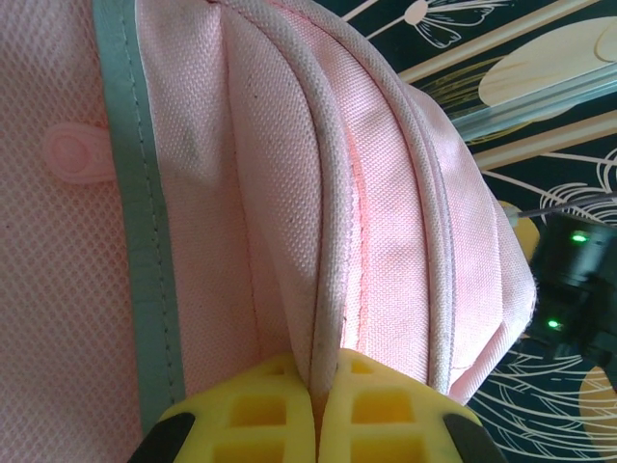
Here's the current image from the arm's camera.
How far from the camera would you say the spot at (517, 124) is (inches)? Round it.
About 31 inches from the camera.
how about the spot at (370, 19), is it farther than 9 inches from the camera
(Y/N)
Y
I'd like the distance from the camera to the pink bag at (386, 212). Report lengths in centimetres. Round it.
Approximately 10 centimetres.
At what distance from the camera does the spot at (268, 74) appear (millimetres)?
85 millimetres or so.
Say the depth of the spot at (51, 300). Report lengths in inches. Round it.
The depth is 4 inches.
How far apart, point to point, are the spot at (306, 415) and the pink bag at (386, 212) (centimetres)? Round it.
approx 6 centimetres
